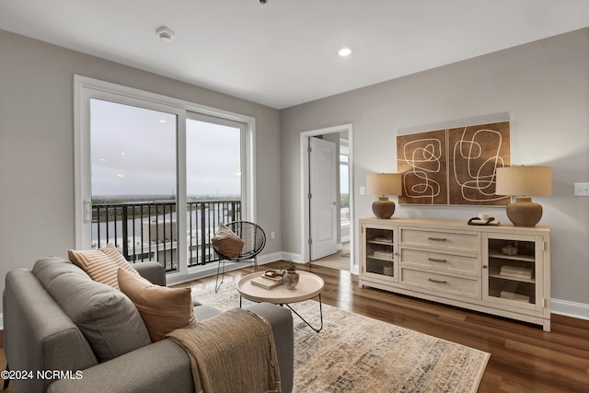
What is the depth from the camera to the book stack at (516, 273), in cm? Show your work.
Opposite edges: (500, 270), (532, 274)
Actual size across the view: about 29.3 cm
Apparent size = sqrt((532 - 500)^2 + (274 - 270)^2) = 32 px
Focal length: about 290 px
Depth = focal length * actual size / apparent size = 290 * 29.3 / 32 = 265.5 cm
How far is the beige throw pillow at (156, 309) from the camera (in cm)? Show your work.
Opposite edges: (120, 267), (164, 338)
Actual size across the view: about 33.1 cm
Apparent size = sqrt((164 - 120)^2 + (338 - 267)^2) = 84 px
Depth = focal length * actual size / apparent size = 290 * 33.1 / 84 = 114.3 cm
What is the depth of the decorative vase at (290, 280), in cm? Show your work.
Opposite edges: (291, 270), (291, 290)
Actual size across the view: about 14.6 cm
Apparent size = 290 - 270 = 20 px
Depth = focal length * actual size / apparent size = 290 * 14.6 / 20 = 211.7 cm
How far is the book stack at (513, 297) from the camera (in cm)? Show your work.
Opposite edges: (499, 293), (530, 300)
Actual size across the view: about 27.9 cm
Apparent size = sqrt((530 - 499)^2 + (300 - 293)^2) = 32 px
Depth = focal length * actual size / apparent size = 290 * 27.9 / 32 = 252.8 cm
